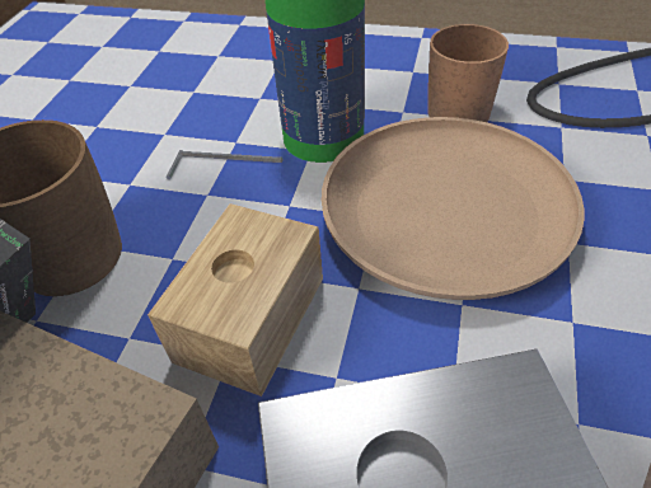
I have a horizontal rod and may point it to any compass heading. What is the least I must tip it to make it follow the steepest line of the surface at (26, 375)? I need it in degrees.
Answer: 0°
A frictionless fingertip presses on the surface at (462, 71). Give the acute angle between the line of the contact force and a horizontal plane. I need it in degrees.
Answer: 2°
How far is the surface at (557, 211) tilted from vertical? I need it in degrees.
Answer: 64°
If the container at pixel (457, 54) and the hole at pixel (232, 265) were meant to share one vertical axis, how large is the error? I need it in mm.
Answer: 221 mm
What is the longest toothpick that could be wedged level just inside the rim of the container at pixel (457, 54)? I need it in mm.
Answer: 47 mm
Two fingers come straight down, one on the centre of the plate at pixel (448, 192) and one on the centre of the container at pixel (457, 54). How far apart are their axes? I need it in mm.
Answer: 104 mm
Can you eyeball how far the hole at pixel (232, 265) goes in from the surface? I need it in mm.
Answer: 7 mm
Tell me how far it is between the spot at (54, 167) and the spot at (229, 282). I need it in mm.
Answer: 135 mm
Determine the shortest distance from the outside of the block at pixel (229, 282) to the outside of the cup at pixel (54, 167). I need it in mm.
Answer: 62 mm
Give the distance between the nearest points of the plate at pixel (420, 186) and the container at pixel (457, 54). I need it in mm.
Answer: 7 mm
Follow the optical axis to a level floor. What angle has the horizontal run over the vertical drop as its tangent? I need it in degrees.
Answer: 42°
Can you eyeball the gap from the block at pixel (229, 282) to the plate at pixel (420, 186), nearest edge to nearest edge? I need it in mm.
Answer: 14 mm
